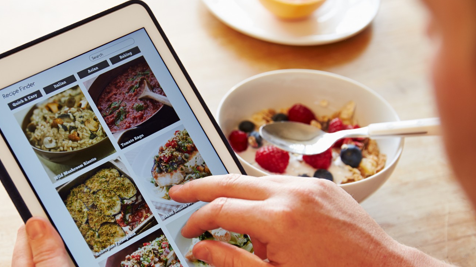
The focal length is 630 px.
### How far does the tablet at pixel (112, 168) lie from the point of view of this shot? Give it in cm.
Roughly 41.0 cm.

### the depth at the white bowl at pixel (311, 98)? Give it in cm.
Roughly 59.0 cm.

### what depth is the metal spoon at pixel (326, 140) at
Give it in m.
Roughly 0.545 m.

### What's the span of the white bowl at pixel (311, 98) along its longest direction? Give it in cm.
Roughly 16.3 cm.

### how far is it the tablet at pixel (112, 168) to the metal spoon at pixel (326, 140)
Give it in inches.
Roughly 8.8 in.

